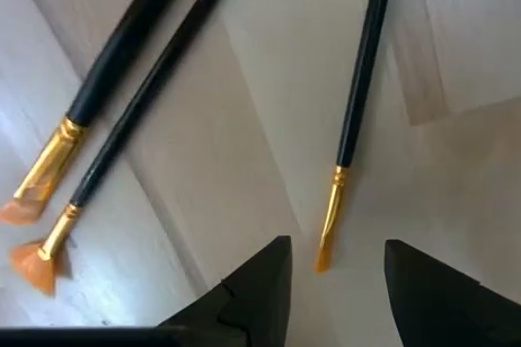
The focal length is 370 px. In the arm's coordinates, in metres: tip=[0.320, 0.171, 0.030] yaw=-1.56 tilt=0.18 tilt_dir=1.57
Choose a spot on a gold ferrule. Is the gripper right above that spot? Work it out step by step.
Gold ferrule: pixel (45, 175)
Where the gripper would land: (344, 225)
Error right in the image ≈ -0.106 m
Error up in the image ≈ 0.016 m
Image right, in the arm's axes = (cos(yaw), sin(yaw)) = (cos(-1.56), sin(-1.56)) = (0.011, -1.000)
Image up, in the arm's axes = (-sin(yaw), cos(yaw)) = (1.000, 0.011)
Move = error right · image right + error up · image up = -0.106 · (0.011, -1.000) + 0.016 · (1.000, 0.011) = (0.015, 0.106) m
New position = tip + move = (0.320, 0.171) + (0.015, 0.106) = (0.335, 0.277) m
Distance to move = √(0.015² + 0.106²) = 0.107 m
Lined up (within 0.02 m)? 0.107 ≥ 0.02, so no
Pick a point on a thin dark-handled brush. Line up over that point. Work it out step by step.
Thin dark-handled brush: pixel (33, 257)
Where the gripper would land: (344, 225)
Error right in the image ≈ -0.122 m
Error up in the image ≈ -0.019 m
Image right, in the arm's axes = (cos(yaw), sin(yaw)) = (cos(-1.56), sin(-1.56)) = (0.011, -1.000)
Image up, in the arm's axes = (-sin(yaw), cos(yaw)) = (1.000, 0.011)
Move = error right · image right + error up · image up = -0.122 · (0.011, -1.000) + (-0.019) · (1.000, 0.011) = (-0.020, 0.122) m
New position = tip + move = (0.320, 0.171) + (-0.020, 0.122) = (0.300, 0.293) m
Distance to move = √((-0.020)² + 0.122²) = 0.124 m
Lined up already (within 0.02 m)? 0.124 ≥ 0.02, so no
